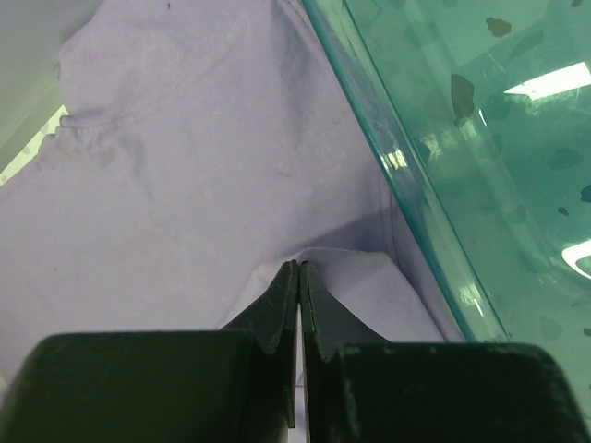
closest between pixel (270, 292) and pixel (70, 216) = pixel (270, 292)
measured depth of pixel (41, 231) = 402 mm
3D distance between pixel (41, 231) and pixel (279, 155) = 325 mm
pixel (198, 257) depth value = 301 mm
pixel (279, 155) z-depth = 242 mm
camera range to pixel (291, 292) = 109 mm
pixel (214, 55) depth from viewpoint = 247 mm
